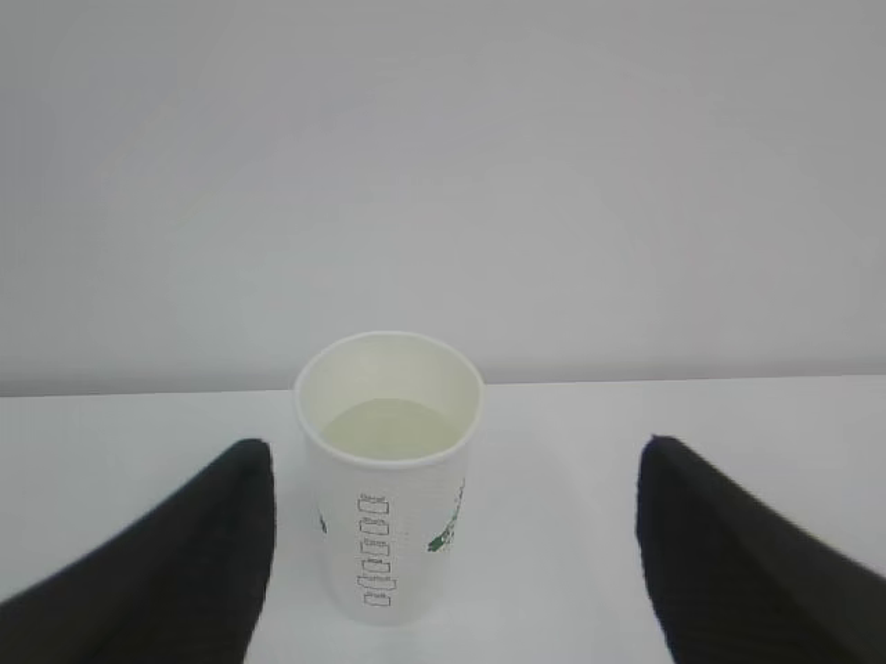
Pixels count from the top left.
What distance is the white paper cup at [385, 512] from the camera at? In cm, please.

26.3 cm.

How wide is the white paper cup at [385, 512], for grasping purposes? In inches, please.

2.5 in.

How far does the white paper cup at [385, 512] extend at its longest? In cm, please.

12.9 cm.

